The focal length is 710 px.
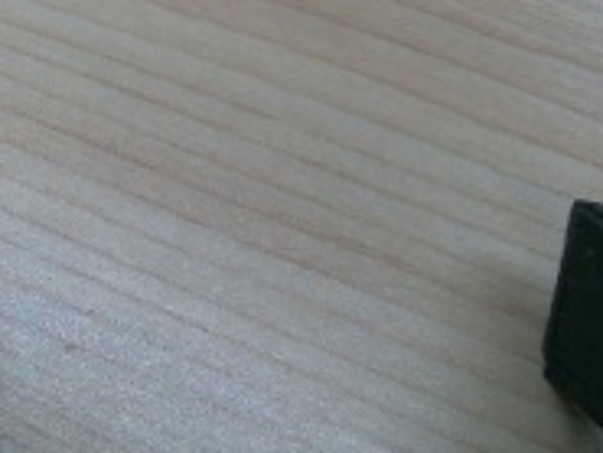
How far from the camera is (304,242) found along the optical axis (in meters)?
0.106

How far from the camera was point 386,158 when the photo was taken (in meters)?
0.115

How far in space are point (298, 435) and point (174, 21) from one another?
2.78 inches

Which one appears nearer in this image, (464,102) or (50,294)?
(50,294)

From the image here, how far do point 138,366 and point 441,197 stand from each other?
5.2 cm

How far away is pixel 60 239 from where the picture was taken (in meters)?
0.100

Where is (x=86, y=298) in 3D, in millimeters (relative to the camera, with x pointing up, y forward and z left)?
(-10, 97, 30)

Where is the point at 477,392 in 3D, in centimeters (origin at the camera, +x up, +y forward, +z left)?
(-2.2, 10.2, -2.3)

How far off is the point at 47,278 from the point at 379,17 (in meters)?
0.073

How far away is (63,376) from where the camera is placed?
9.2cm

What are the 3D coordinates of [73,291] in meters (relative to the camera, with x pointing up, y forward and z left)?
(-0.009, 0.097, 0.032)

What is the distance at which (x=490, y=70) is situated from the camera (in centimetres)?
12.5

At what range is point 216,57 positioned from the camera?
0.118 meters

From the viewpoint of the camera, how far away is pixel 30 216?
101 millimetres

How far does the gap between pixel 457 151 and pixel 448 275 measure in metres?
0.021

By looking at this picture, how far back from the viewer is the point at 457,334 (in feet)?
0.343

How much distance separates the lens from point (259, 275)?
4.06 inches

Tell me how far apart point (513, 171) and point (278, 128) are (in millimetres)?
37

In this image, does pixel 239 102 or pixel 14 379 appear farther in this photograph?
pixel 239 102

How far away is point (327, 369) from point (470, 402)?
1.9cm
